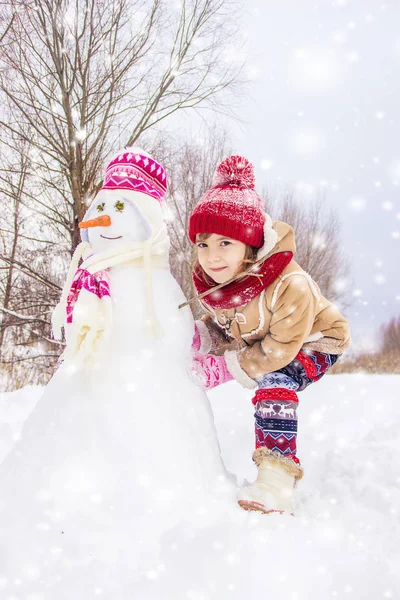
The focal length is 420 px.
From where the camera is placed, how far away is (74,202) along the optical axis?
5.53 meters

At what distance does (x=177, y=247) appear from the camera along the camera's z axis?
27.3 ft

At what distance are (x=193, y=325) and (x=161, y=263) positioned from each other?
0.31m

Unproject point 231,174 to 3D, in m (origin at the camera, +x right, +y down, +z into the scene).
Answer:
(0.15, -0.59, 1.99)

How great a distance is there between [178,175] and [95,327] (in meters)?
6.76

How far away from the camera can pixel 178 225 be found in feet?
27.9

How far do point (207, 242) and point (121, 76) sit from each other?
434 centimetres

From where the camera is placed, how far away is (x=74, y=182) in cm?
534

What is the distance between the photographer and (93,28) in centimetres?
507

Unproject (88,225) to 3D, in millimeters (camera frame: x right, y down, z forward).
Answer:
(-484, -324, 1843)

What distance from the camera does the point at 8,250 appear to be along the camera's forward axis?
8.15 meters

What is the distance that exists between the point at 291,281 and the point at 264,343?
0.30 m

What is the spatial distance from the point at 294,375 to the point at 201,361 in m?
0.45

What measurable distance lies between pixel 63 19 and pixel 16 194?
89.6 inches

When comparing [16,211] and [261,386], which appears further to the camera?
[16,211]

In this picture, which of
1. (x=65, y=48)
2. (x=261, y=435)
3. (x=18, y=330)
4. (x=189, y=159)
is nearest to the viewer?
(x=261, y=435)

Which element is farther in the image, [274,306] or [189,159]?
[189,159]

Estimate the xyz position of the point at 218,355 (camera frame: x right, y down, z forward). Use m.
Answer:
(0.10, 0.29, 2.19)

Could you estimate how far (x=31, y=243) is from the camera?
709 cm

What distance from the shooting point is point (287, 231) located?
6.47ft

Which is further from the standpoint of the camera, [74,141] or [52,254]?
[52,254]

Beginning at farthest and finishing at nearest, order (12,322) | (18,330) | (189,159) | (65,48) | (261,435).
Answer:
(18,330)
(189,159)
(12,322)
(65,48)
(261,435)

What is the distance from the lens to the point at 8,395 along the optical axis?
12.6 feet
